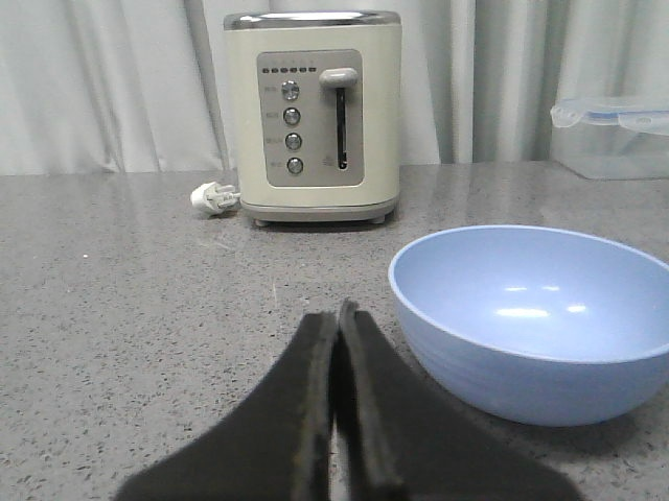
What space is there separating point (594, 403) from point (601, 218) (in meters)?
0.325

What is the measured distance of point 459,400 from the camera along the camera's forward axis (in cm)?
25.3

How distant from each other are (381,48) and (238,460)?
1.256 ft

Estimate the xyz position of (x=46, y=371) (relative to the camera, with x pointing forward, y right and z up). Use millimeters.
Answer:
(280, -157, -78)

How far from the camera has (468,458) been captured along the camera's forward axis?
0.063 metres

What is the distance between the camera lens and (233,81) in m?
0.423

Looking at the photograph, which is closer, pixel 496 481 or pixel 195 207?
pixel 496 481

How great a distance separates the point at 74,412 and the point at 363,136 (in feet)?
0.929

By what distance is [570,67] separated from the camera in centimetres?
65.9

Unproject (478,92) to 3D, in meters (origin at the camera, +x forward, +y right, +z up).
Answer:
(0.679, 0.188, 0.178)

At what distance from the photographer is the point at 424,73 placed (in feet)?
2.137

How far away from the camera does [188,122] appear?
679 mm

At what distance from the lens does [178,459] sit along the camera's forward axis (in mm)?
63

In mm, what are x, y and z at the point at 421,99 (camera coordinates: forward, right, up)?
(663, 111, 165)

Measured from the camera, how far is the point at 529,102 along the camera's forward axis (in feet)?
2.239

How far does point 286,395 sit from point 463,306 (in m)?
0.232

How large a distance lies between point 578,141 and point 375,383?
1.915 feet

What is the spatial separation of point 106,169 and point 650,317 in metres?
0.670

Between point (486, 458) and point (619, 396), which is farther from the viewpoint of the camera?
point (619, 396)

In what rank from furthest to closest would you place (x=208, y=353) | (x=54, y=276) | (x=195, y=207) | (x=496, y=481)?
(x=195, y=207)
(x=54, y=276)
(x=208, y=353)
(x=496, y=481)

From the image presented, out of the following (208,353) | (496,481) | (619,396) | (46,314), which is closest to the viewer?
(496,481)

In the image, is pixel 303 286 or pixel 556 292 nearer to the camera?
pixel 556 292

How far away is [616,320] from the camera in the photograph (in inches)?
10.39
